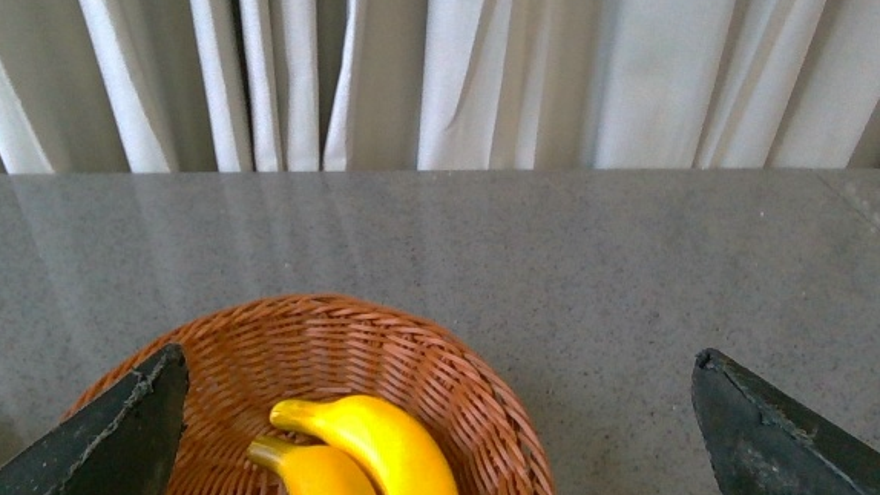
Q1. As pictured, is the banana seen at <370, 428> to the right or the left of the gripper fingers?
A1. Left.

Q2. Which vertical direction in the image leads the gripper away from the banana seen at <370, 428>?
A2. Up.

